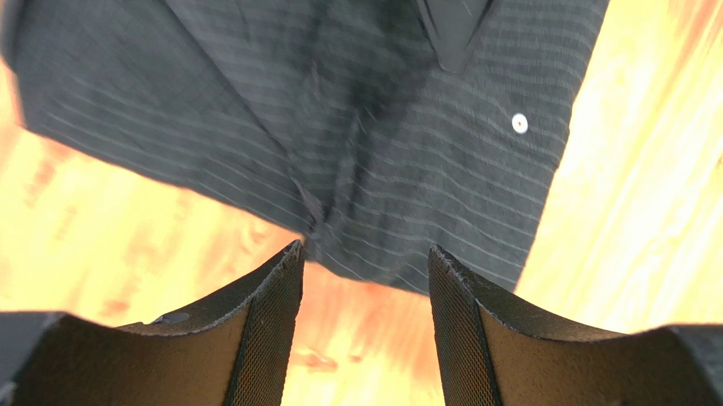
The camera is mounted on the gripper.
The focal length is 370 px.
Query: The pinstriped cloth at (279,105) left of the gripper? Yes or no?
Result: yes
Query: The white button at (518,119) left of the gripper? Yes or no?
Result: no
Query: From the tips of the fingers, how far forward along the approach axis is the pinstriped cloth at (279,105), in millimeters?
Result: I'd say 149 millimeters.
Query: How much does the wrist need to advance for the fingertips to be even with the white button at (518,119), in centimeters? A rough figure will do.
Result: Close to 13 centimeters.
